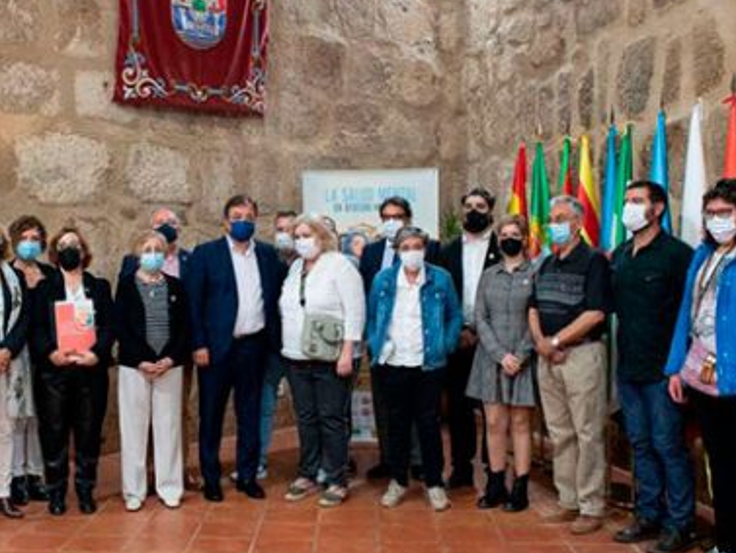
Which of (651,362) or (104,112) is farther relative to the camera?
(104,112)

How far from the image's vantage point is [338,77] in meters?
7.10

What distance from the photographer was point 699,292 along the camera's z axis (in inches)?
156

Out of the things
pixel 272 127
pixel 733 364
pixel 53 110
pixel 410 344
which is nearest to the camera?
pixel 733 364

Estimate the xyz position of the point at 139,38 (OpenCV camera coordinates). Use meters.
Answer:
(-1.42, -1.48, 5.97)

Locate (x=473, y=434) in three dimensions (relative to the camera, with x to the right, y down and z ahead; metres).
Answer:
(0.55, 0.85, 5.36)

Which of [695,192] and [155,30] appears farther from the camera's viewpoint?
[155,30]

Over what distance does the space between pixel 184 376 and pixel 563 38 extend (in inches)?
131

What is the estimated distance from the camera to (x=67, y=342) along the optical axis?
4.59 m

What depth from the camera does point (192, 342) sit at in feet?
16.0

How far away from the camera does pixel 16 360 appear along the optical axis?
4.59 metres

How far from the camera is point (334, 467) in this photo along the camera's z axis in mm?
4943

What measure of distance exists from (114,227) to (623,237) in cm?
300

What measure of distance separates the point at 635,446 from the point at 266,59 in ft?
12.0

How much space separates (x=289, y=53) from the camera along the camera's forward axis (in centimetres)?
682

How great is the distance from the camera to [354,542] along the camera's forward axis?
4.26 m

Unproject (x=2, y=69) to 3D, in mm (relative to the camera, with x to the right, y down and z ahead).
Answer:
(-2123, -1209, 5502)

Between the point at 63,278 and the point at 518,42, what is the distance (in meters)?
3.81

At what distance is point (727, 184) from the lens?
386cm

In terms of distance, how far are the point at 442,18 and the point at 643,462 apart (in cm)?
434

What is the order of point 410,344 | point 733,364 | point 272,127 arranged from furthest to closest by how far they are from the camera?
point 272,127 > point 410,344 > point 733,364

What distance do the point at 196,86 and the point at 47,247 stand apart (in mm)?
1763

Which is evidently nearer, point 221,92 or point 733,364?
point 733,364
